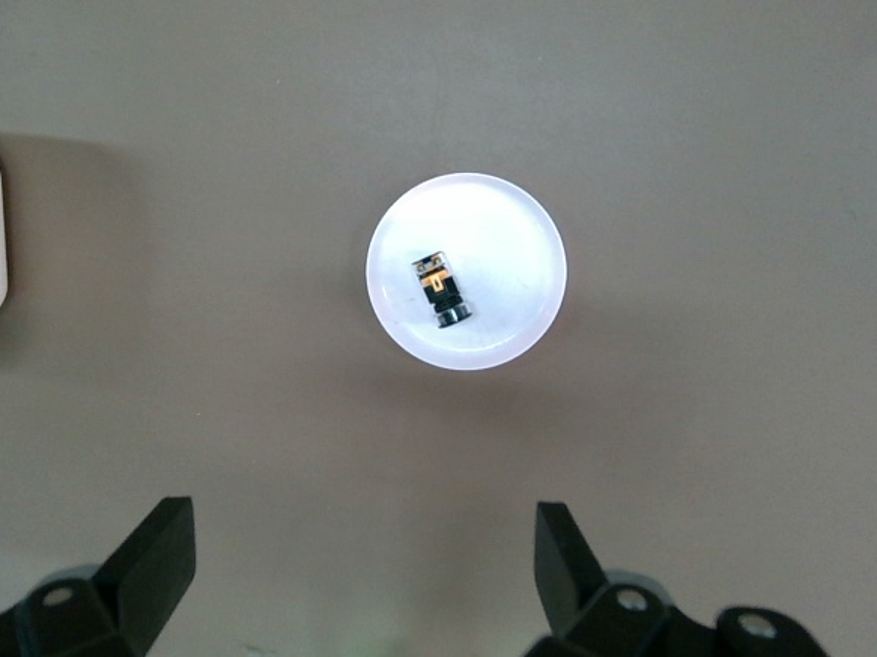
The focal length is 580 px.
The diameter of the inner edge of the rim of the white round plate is 7 inches.
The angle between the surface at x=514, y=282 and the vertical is 88 degrees.
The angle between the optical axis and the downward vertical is 13 degrees.
